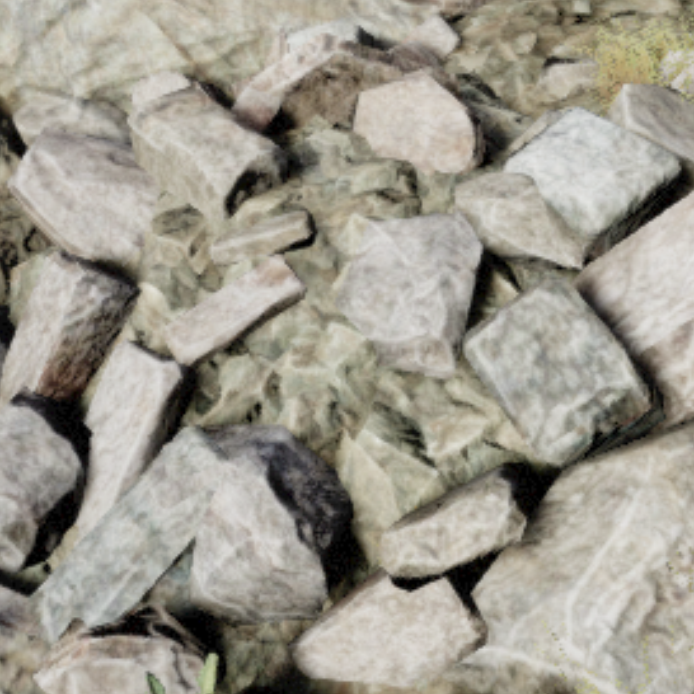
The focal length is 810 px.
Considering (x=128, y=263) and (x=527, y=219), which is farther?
(x=128, y=263)

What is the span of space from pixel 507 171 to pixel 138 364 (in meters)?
1.41

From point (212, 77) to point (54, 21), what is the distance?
894 millimetres

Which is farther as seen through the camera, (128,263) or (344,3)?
(344,3)

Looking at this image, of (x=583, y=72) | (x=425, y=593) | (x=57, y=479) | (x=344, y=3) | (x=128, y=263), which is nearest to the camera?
(x=425, y=593)

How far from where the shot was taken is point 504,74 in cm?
375

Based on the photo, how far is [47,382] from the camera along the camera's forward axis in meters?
2.72

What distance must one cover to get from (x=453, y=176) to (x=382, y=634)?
62.0 inches

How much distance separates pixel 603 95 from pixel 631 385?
163 cm

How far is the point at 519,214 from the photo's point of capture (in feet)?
8.72

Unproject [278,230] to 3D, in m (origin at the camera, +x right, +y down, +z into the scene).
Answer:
(-0.25, -0.42, 2.79)

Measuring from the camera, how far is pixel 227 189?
288 centimetres

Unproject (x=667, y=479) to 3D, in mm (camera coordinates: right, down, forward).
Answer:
(765, 298, 2218)

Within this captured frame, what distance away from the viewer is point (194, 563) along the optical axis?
234 centimetres

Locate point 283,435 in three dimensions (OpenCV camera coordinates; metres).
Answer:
(-0.21, 0.25, 2.51)

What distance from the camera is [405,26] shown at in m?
3.93

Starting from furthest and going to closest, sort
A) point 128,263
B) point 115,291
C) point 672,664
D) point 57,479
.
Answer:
point 128,263, point 115,291, point 57,479, point 672,664

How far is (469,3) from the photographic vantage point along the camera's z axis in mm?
4008

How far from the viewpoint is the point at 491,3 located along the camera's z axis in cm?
404

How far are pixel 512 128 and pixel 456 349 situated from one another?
4.14 feet

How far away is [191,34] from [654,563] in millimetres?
2936

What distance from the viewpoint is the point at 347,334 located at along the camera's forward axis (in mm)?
2702

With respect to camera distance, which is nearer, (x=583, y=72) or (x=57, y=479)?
(x=57, y=479)
